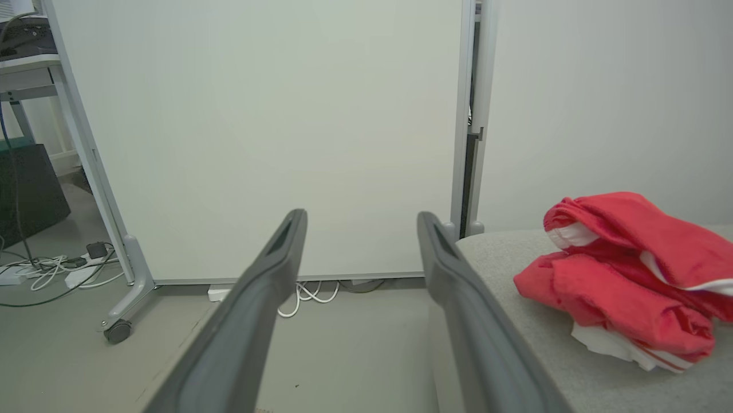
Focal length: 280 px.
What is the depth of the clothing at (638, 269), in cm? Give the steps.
True span ≈ 14.2 cm
Endpoints: (596, 353), (666, 214)
Span in the image = √((666 - 596)² + (353 - 214)²) = 156 px
Distance from the camera = focal length × true span / span in the image = 280 × 14.2 / 156 = 25.5 cm
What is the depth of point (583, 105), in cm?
65.3
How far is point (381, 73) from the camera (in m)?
0.655
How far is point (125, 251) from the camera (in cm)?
100.1
